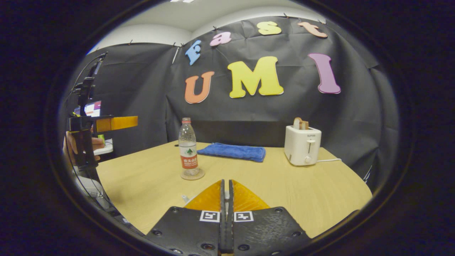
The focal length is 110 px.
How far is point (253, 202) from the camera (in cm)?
8.5
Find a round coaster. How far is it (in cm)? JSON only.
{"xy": [192, 174], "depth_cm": 35.0}
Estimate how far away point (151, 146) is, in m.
0.85
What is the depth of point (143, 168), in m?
0.36
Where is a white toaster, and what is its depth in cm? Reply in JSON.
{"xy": [302, 149], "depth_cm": 35.8}
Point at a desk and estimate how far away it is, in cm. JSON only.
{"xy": [249, 184], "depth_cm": 30.0}
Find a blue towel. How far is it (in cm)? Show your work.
Position in the image: (232, 152)
Edge pixels: (201, 149), (265, 155)
Span in pixels = sqrt((265 - 201)**2 + (155 - 149)**2) = 64 px
Physical span ~ 32.7 cm
Distance from the camera = focal length * physical span / span in pixels = 110 * 32.7 / 64 = 56.2 cm
